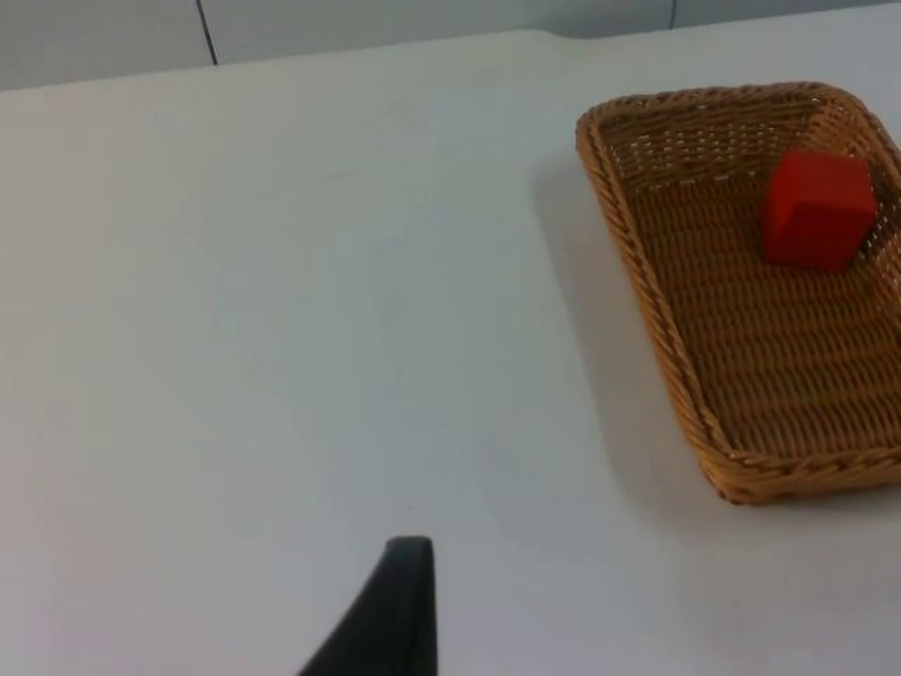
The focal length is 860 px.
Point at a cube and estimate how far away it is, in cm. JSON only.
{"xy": [817, 210], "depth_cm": 51.8}
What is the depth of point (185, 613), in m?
0.43
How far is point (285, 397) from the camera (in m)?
0.52
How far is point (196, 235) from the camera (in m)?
0.62
